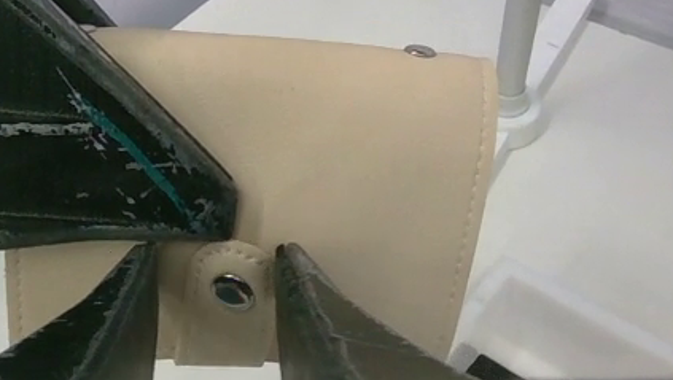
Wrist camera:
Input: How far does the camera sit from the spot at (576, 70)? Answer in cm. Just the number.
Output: 64.8
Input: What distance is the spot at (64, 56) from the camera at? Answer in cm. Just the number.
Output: 11.6
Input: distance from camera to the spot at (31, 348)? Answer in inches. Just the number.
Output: 3.3
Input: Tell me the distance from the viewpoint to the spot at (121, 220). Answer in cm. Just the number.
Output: 13.3
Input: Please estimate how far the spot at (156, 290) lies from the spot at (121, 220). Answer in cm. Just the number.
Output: 1.6
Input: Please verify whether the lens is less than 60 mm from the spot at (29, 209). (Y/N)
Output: N
